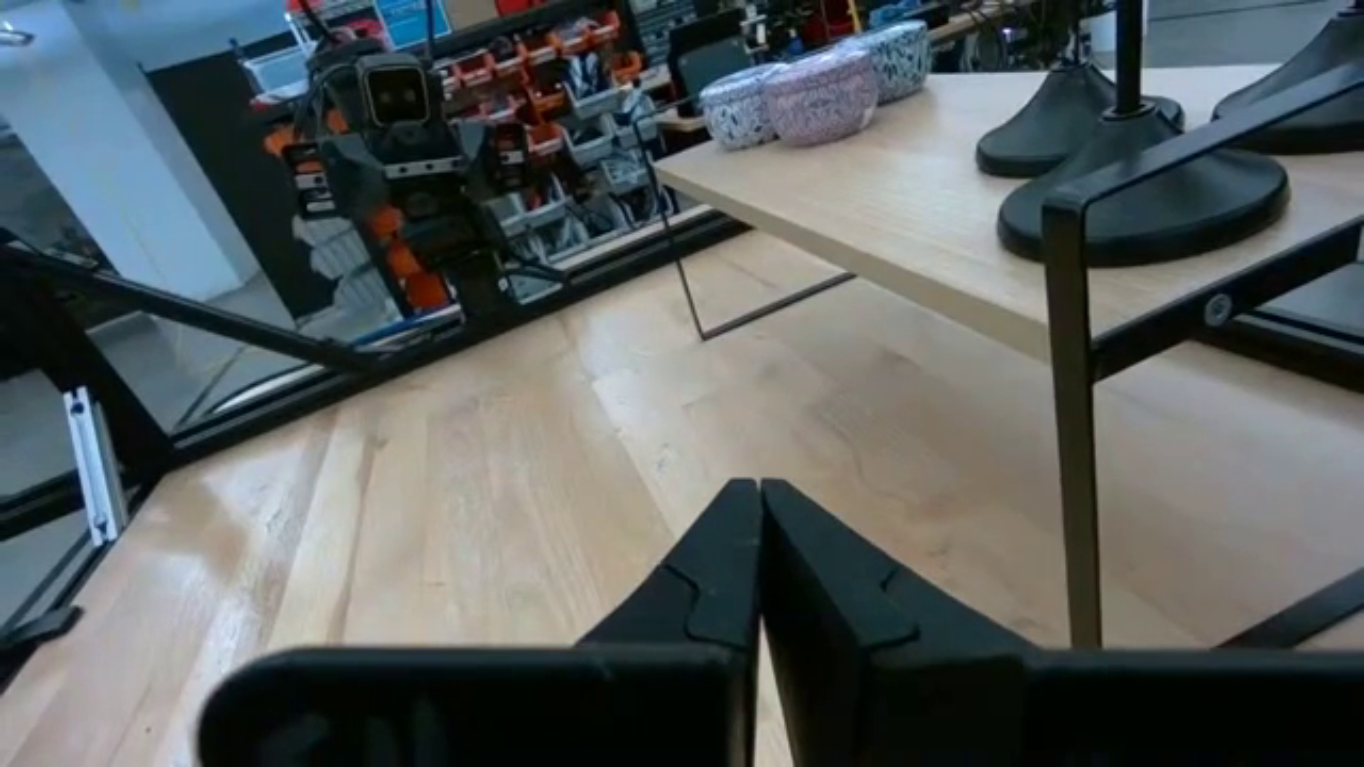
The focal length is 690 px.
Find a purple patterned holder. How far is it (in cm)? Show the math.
Position in the image: (817, 94)
Opposite edges: (767, 114), (876, 82)
Span in pixels = √((876 - 767)² + (114 - 82)²) = 114 px
True span ≈ 6.3 cm
Distance = focal length × true span / span in pixels = 690 × 6.3 / 114 = 38.1 cm
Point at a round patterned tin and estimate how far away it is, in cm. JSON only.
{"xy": [732, 96], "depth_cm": 43.1}
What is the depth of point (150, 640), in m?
0.436
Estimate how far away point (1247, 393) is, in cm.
32.7
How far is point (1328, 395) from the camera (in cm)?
31.1
